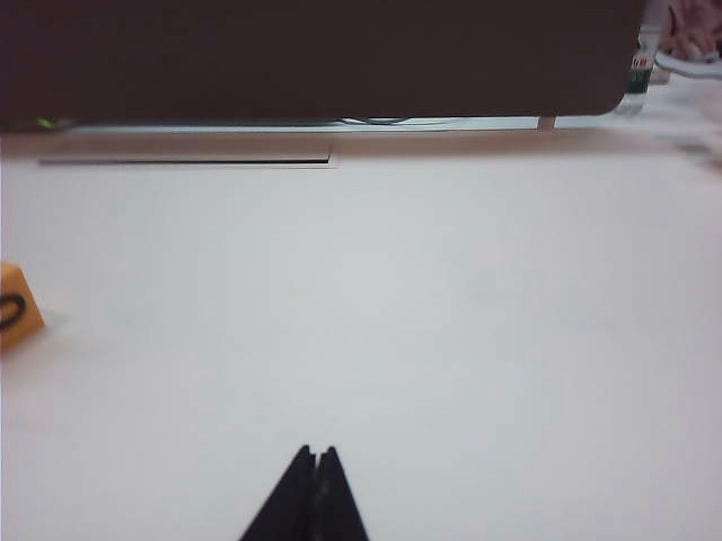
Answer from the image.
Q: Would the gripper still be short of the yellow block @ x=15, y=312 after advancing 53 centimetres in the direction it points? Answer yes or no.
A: no
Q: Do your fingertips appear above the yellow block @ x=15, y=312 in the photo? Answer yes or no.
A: no
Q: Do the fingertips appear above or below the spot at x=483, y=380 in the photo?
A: below
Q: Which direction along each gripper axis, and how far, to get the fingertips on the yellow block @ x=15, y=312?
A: left: 23.5 centimetres; down: 12.7 centimetres; forward: 21.6 centimetres
